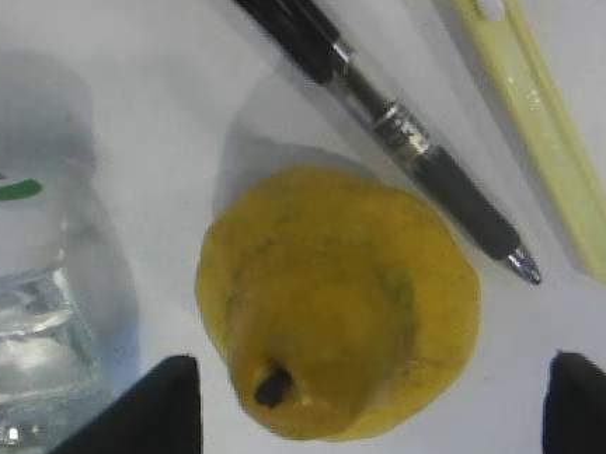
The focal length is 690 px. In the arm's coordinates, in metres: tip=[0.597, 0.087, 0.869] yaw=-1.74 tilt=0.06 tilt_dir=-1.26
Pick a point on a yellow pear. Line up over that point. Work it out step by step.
Yellow pear: at (334, 303)
Going straight down, the gripper lands at: (370, 360)
Error right in the image ≈ -0.007 m
Error up in the image ≈ 0.009 m
Image right, in the arm's axes = (cos(yaw), sin(yaw)) = (cos(-1.74), sin(-1.74)) = (-0.168, -0.986)
Image up, in the arm's axes = (-sin(yaw), cos(yaw)) = (0.986, -0.168)
Move = error right * image right + error up * image up = -0.007 * (-0.168, -0.986) + 0.009 * (0.986, -0.168) = (0.010, 0.005) m
New position = tip + move = (0.597, 0.087) + (0.010, 0.005) = (0.607, 0.092) m
Distance to move = sqrt(0.010^2 + 0.005^2) = 0.011 m
Lined up already (within 0.02 m)? 0.011 < 0.02, so yes
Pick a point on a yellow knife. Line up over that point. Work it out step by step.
Yellow knife: at (529, 105)
Going straight down, the gripper lands at: (370, 360)
Error right in the image ≈ 0.049 m
Error up in the image ≈ 0.037 m
Image right, in the arm's axes = (cos(yaw), sin(yaw)) = (cos(-1.74), sin(-1.74)) = (-0.168, -0.986)
Image up, in the arm's axes = (-sin(yaw), cos(yaw)) = (0.986, -0.168)
Move = error right * image right + error up * image up = 0.049 * (-0.168, -0.986) + 0.037 * (0.986, -0.168) = (0.028, -0.055) m
New position = tip + move = (0.597, 0.087) + (0.028, -0.055) = (0.625, 0.032) m
Distance to move = sqrt(0.028^2 + (-0.055)^2) = 0.062 m
Lined up already (within 0.02 m)? 0.062 >= 0.02, so no
